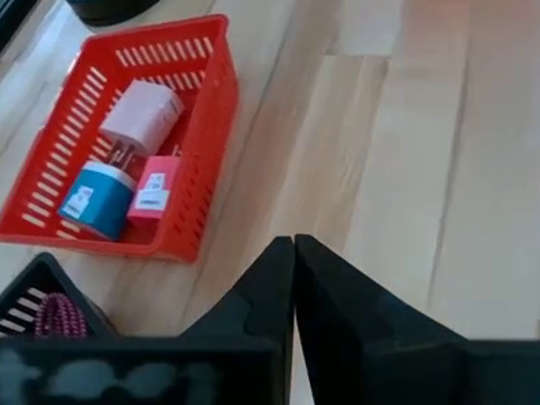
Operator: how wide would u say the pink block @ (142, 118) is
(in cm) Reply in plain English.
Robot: Measured across, the pink block @ (142, 118) comes to 4.3 cm.
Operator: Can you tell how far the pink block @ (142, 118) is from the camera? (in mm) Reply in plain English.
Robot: The estimated depth of the pink block @ (142, 118) from the camera is 288 mm.
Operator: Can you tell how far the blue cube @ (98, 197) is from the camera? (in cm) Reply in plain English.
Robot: Looking through the camera, the blue cube @ (98, 197) is about 26.1 cm away.
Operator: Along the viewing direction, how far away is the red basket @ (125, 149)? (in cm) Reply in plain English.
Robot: Looking through the camera, the red basket @ (125, 149) is about 28.9 cm away.
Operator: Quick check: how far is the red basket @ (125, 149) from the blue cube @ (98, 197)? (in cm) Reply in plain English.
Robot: The estimated distance from the blue cube @ (98, 197) to the red basket @ (125, 149) is 4.2 cm.
